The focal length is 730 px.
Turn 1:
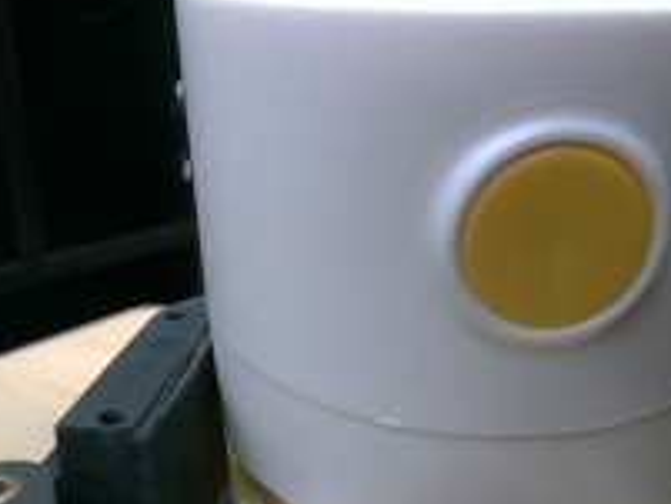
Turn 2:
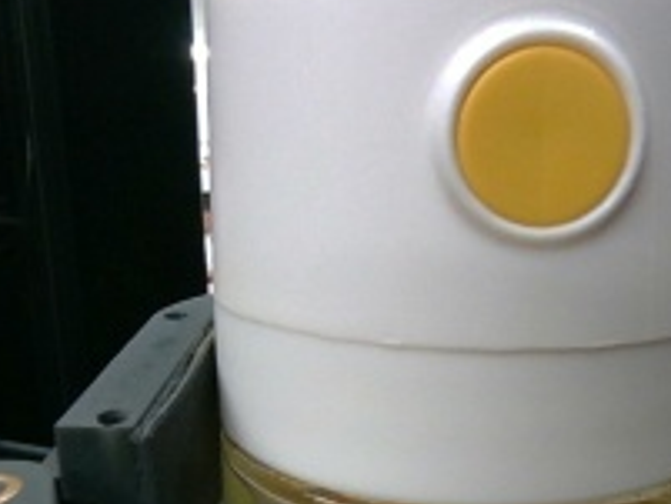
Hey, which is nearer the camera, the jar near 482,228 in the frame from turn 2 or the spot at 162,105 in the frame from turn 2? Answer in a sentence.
Of the spot at 162,105 in the frame from turn 2 and the jar near 482,228 in the frame from turn 2, the one nearer the lens is the jar near 482,228 in the frame from turn 2.

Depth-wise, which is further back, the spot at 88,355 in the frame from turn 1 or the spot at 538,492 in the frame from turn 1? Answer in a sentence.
Between the spot at 88,355 in the frame from turn 1 and the spot at 538,492 in the frame from turn 1, the more distant from the lens is the spot at 88,355 in the frame from turn 1.

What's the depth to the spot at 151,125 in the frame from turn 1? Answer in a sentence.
Seen from the camera, the spot at 151,125 in the frame from turn 1 lies at a depth of 153.4cm.

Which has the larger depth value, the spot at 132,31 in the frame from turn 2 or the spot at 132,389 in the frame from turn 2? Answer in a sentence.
From the camera's viewpoint, the farther of the spot at 132,31 in the frame from turn 2 and the spot at 132,389 in the frame from turn 2 is the spot at 132,31 in the frame from turn 2.

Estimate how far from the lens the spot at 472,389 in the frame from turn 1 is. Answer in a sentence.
Looking through the camera, the spot at 472,389 in the frame from turn 1 is about 6.7cm away.

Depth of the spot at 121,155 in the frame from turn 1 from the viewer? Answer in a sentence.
The depth of the spot at 121,155 in the frame from turn 1 is 149.5cm.

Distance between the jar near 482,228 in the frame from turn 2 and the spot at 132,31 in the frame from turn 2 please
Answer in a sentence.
The Euclidean distance from the jar near 482,228 in the frame from turn 2 to the spot at 132,31 in the frame from turn 2 measures 143.4cm.

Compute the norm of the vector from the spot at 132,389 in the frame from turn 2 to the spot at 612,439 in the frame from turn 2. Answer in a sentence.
The estimated distance from the spot at 612,439 in the frame from turn 2 to the spot at 132,389 in the frame from turn 2 is 5.0cm.

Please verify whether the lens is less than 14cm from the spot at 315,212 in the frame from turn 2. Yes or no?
Yes.

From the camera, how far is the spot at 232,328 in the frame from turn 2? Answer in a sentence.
The picture puts the spot at 232,328 in the frame from turn 2 at a depth of 7.9cm.

